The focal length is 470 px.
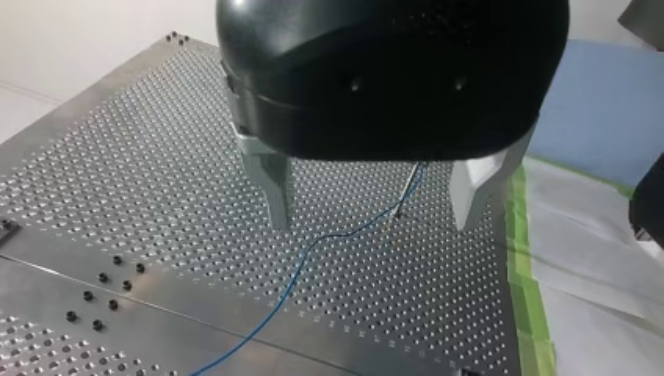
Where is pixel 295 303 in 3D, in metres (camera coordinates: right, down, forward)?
(-0.054, 0.129, 0.609)

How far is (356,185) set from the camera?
83.9cm

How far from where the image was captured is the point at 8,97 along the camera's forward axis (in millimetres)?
1851

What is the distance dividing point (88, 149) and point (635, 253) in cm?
101.1

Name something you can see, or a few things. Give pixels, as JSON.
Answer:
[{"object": "blue cable", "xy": [299, 268]}]

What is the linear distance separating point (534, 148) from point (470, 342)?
0.771m

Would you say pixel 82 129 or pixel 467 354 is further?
pixel 82 129

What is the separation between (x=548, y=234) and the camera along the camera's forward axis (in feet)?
2.900

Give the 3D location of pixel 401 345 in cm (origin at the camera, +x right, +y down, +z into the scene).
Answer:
(8.1, 18.0, 60.2)

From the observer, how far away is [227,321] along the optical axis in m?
0.562

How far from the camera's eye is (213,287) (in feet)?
1.952

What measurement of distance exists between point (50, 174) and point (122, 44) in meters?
1.166

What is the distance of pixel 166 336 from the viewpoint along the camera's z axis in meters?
0.529

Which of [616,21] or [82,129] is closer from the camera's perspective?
[82,129]

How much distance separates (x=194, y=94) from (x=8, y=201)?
1.330 feet

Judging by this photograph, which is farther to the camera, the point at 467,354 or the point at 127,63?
the point at 127,63

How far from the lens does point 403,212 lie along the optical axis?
0.815 meters

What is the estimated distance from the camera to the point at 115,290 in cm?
55.6
